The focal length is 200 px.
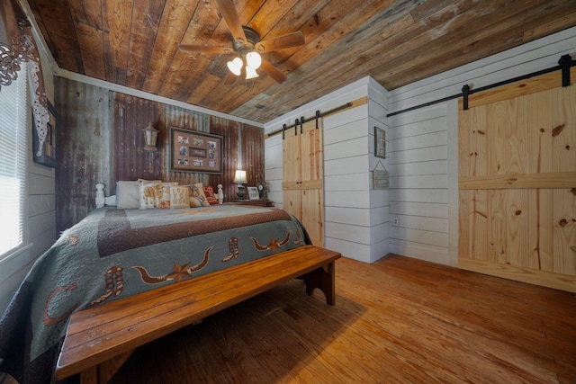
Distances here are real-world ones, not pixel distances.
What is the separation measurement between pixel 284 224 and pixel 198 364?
1088 millimetres

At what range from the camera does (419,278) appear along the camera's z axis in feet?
6.93

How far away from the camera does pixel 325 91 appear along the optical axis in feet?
9.62

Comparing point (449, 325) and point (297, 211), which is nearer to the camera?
point (449, 325)

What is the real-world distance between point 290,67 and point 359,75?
90 centimetres

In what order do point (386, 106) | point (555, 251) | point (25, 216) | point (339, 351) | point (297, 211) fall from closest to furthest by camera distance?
point (339, 351), point (25, 216), point (555, 251), point (386, 106), point (297, 211)

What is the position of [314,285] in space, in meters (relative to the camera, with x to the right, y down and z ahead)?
(0.24, 0.84, 1.78)

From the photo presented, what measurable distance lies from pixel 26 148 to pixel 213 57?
1.79 metres

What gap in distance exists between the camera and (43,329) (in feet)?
2.69

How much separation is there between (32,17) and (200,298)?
8.61ft

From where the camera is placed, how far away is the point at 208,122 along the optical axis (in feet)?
11.4

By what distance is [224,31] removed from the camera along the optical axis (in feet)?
5.91

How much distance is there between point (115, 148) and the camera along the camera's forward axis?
2666mm

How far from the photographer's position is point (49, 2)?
1.52 metres

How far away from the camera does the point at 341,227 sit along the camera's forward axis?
113 inches

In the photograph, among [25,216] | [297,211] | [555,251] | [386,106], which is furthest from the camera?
[297,211]

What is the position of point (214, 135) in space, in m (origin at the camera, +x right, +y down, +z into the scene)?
(-1.28, -0.99, 3.49)

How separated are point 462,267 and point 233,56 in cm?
342

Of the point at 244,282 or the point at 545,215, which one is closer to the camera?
the point at 244,282

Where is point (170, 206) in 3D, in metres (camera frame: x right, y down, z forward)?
(-1.37, 0.17, 2.33)

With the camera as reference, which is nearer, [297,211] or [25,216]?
[25,216]

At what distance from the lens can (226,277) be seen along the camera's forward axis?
125 cm

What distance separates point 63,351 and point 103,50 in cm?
267
